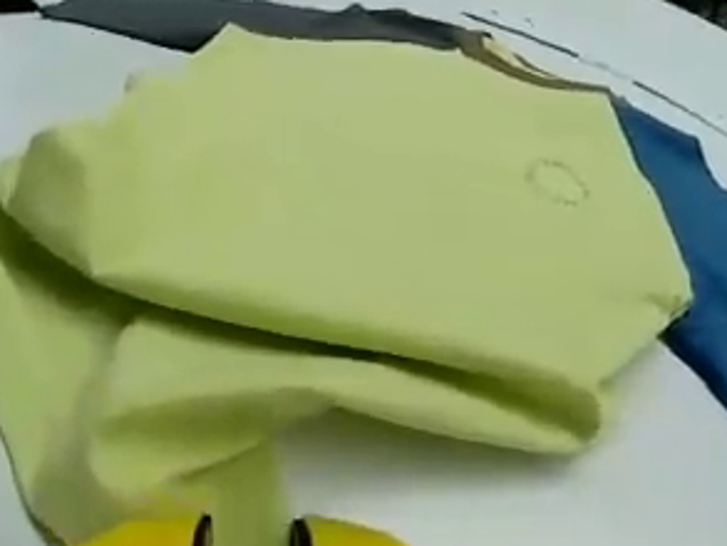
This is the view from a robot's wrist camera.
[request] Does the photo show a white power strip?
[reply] No
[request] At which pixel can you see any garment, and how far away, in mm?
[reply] 338,232, 173 mm
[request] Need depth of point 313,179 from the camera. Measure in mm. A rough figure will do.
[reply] 195
